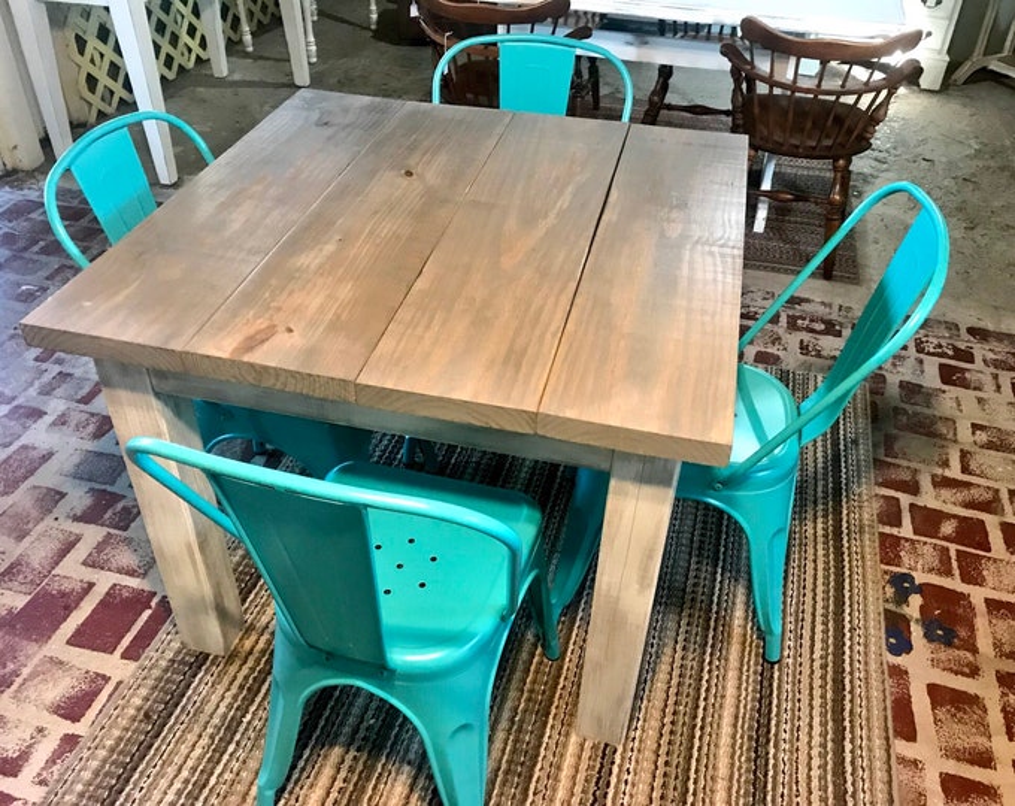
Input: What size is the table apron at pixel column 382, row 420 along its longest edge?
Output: about 71 cm
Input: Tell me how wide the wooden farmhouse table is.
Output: about 103 cm
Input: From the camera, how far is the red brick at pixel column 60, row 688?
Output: about 239 cm
